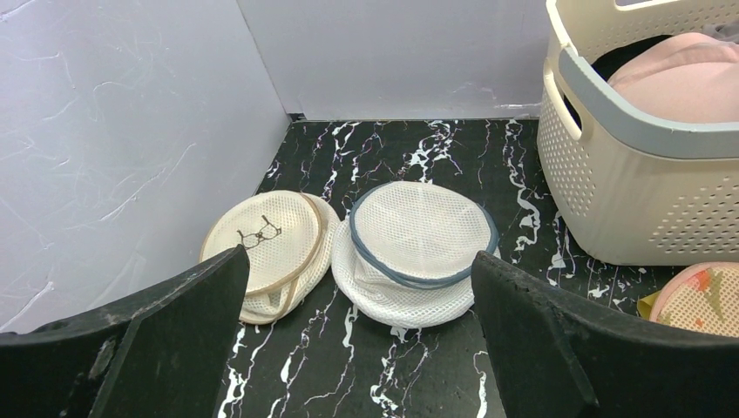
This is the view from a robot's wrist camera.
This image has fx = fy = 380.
point-to-point distance the surface at x=379, y=166–the surface at x=560, y=153 (cm)	24.9
the surface at x=410, y=23 depth from viewpoint (cm)	53.6
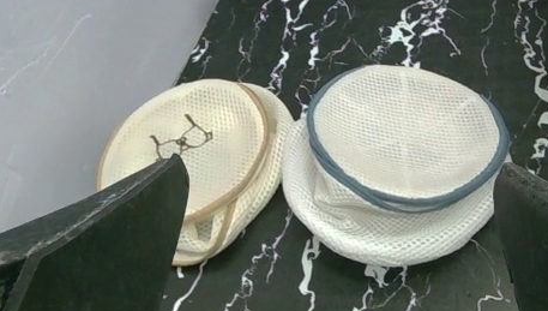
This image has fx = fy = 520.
point-to-point distance the surface at x=234, y=106–the surface at x=5, y=155 (cm)	19.2
the surface at x=290, y=89 depth from viewpoint (cm)	54.1
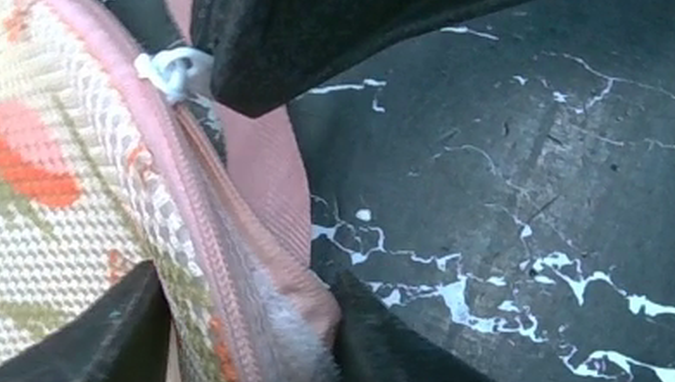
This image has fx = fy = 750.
point-to-point distance the surface at x=517, y=50–the surface at x=503, y=56 (cm)	0.5
the surface at x=503, y=56 depth from viewpoint (cm)	24.8
